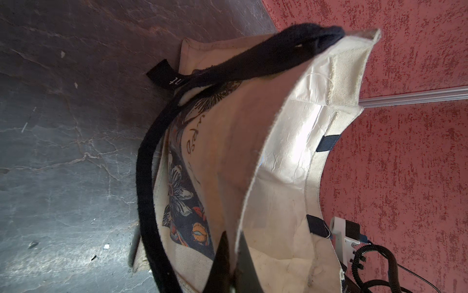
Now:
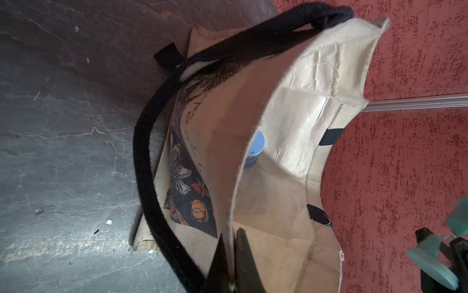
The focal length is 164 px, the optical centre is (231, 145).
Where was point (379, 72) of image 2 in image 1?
[372, 70]
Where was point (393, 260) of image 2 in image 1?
[394, 256]
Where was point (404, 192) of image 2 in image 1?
[402, 187]
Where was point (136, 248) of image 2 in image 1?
[136, 270]
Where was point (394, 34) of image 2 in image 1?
[386, 33]
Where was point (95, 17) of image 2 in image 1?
[81, 41]
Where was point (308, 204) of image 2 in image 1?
[307, 215]
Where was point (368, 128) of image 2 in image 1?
[364, 125]
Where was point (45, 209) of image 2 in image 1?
[39, 241]
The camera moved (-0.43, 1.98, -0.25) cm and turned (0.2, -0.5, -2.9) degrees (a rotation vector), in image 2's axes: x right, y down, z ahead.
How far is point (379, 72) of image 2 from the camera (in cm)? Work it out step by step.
Same point in image 1: (372, 70)
Lens distortion: small, but non-square pixels can throw off triangulation
Depth ≈ 59.9 cm
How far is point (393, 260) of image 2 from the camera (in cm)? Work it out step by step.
Same point in image 1: (394, 256)
Lens distortion: small, but non-square pixels can throw off triangulation
Depth ≈ 59.4 cm
